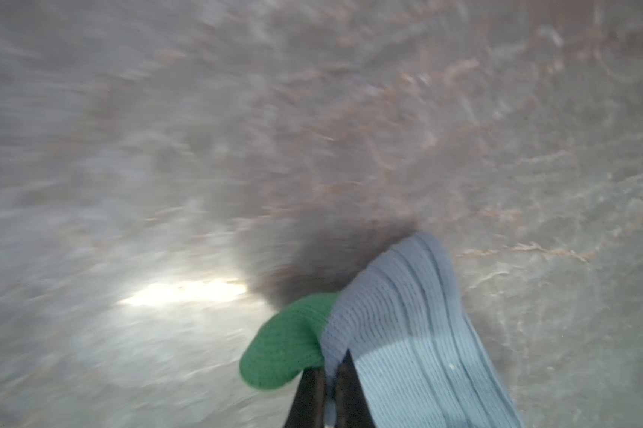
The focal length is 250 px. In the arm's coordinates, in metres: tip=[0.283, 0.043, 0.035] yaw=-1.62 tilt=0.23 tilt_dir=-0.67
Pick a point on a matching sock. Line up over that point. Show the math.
Matching sock: pixel (440, 403)
Where the gripper would land: (319, 319)
Offset right in the picture ≈ 0.056 m
Offset up in the picture ≈ -0.035 m
Picture right, in the arm's axes = (cos(yaw), sin(yaw)) = (cos(-1.62), sin(-1.62)) = (-0.049, -0.999)
Picture up, in the arm's axes = (-sin(yaw), cos(yaw)) = (0.999, -0.049)
Move = offset right * picture right + offset up * picture up = 0.056 * (-0.049, -0.999) + (-0.035) * (0.999, -0.049) = (-0.038, -0.054) m
New position = tip + move = (0.283, 0.043) + (-0.038, -0.054) = (0.245, -0.011) m
Length of the move = sqrt((-0.038)^2 + (-0.054)^2) = 0.066 m
Lined up already (within 0.02 m)? 0.066 >= 0.02, so no
